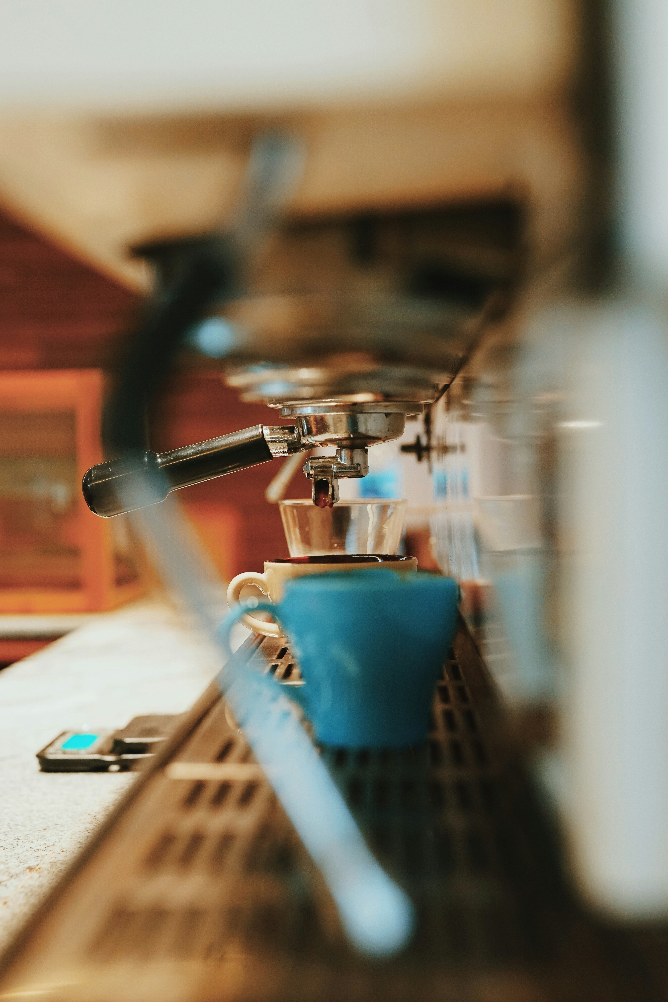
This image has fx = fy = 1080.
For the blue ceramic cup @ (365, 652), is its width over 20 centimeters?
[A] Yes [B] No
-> [B] No
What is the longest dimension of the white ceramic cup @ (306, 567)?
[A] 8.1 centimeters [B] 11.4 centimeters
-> [B] 11.4 centimeters
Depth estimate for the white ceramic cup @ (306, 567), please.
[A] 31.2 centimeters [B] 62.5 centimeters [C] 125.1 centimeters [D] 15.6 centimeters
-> [B] 62.5 centimeters
